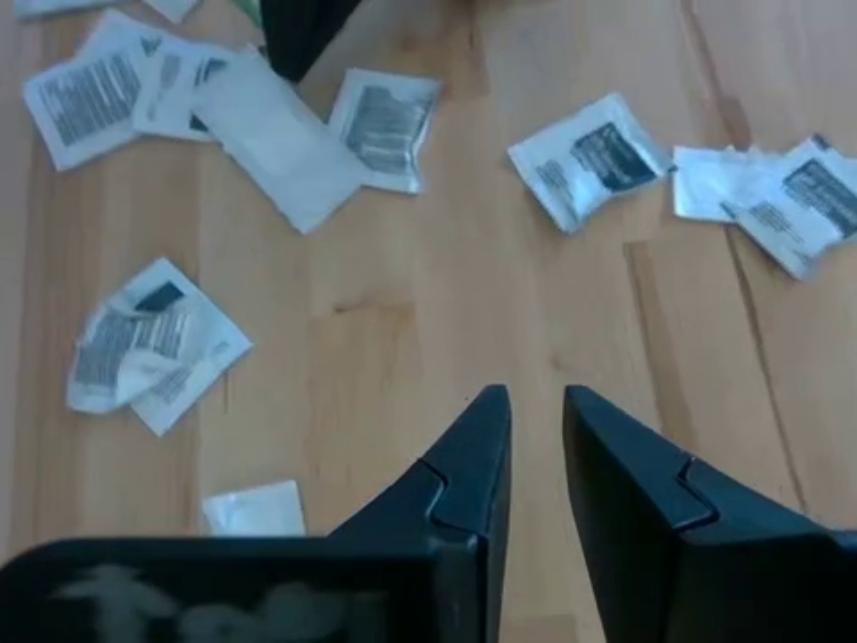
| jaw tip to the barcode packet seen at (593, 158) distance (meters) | 0.17 |
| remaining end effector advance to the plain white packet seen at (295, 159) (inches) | 7 |
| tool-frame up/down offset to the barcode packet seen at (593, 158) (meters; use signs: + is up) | 0.03 |
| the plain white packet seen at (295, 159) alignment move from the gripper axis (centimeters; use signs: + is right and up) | (-10, 3) |
